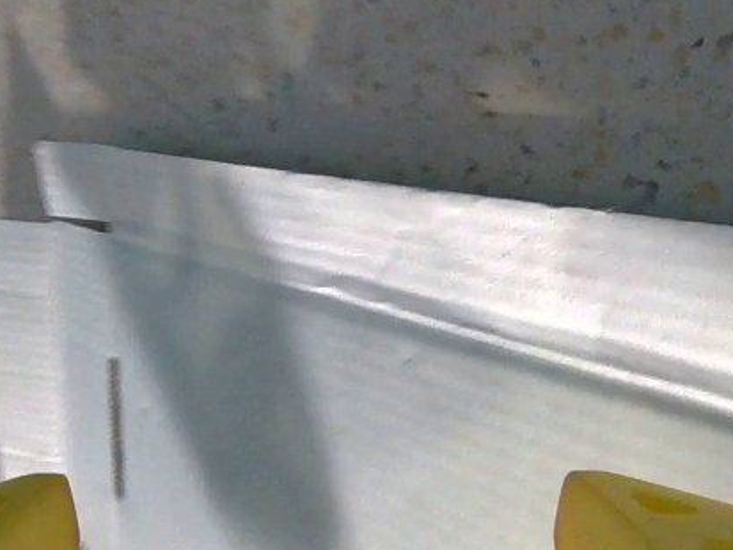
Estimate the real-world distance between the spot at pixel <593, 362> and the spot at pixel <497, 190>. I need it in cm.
4 centimetres
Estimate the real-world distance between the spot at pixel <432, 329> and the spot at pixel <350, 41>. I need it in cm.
7 centimetres
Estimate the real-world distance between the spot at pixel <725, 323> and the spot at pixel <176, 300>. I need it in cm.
14 centimetres
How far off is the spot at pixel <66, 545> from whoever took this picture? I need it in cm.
9 centimetres
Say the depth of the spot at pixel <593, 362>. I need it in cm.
13 centimetres
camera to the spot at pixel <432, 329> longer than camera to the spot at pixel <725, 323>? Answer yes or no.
yes
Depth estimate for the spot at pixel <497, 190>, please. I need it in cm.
14 centimetres
